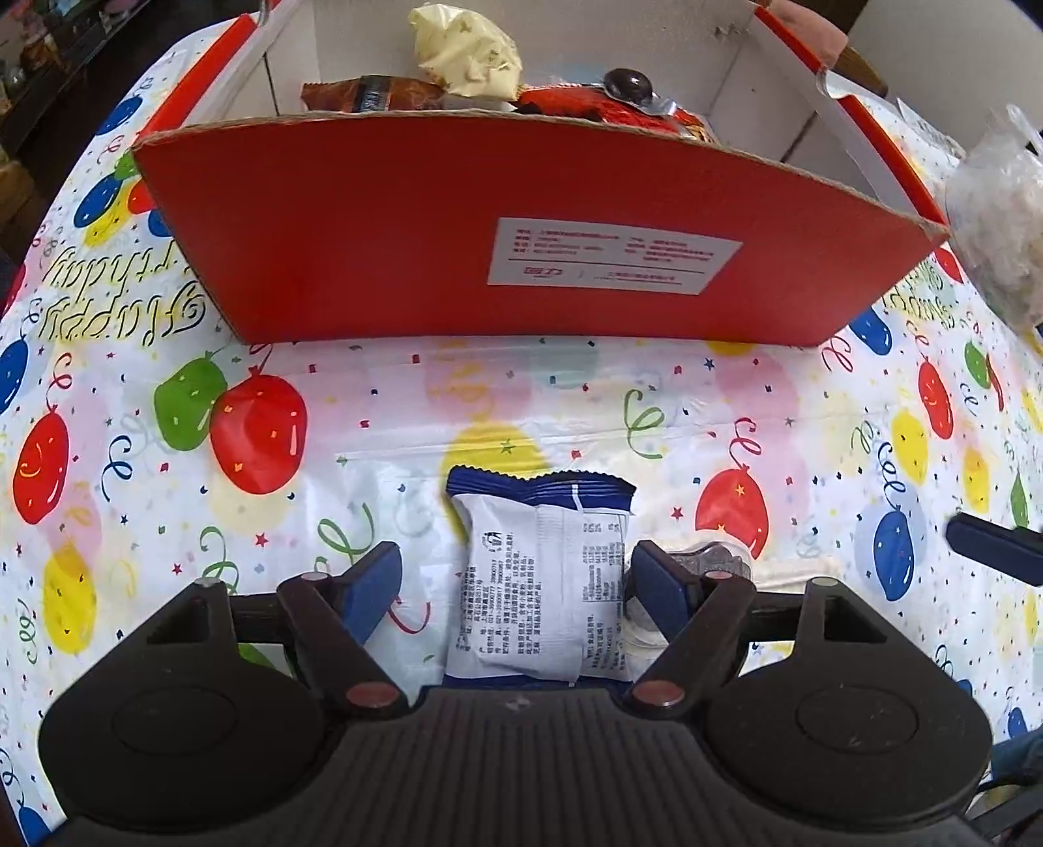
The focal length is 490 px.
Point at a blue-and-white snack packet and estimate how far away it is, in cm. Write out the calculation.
Position in the image: (541, 586)
Endpoints: (464, 572), (623, 578)
Apparent span = √((623 − 464)² + (578 − 572)²) = 159 px
Physical span ≈ 5.2 cm
Distance from the camera = focal length × physical span / apparent span = 490 × 5.2 / 159 = 16.0 cm
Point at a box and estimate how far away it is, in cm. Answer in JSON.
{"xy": [313, 225], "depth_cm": 11.9}
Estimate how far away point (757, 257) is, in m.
0.146
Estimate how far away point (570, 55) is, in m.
0.243
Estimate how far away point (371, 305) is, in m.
0.164
